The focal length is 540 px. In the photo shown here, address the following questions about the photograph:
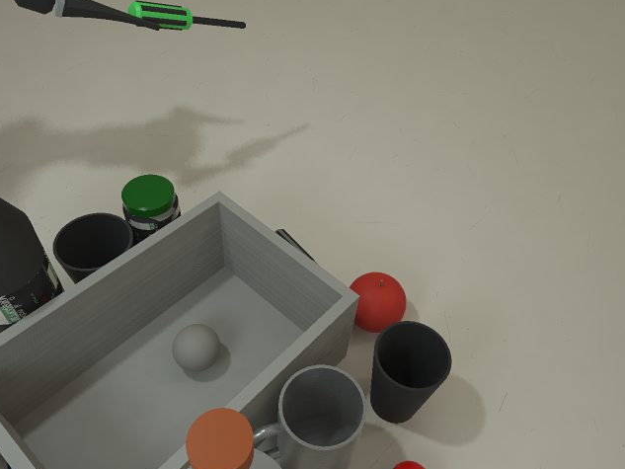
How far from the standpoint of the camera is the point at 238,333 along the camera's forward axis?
61.6cm

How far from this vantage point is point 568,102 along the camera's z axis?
97.0cm

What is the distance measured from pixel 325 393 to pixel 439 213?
0.349m

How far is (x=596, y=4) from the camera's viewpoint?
1238mm

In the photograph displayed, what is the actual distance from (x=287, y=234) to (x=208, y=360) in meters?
0.205

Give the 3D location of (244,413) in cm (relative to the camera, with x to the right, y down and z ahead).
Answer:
(-5.7, 14.9, 44.9)

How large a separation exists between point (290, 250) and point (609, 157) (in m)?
0.617

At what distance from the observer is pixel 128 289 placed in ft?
1.817

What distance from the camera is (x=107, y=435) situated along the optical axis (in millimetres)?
533

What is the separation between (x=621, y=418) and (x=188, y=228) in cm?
51.0

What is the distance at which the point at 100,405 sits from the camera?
552mm

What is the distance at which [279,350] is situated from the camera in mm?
606

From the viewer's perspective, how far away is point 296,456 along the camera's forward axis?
463mm

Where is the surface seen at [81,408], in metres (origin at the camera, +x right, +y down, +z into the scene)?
(-0.234, 0.176, 0.549)

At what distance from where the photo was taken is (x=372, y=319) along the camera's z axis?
59.0cm

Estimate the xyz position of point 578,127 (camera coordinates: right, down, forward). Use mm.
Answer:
(456, -183, 921)
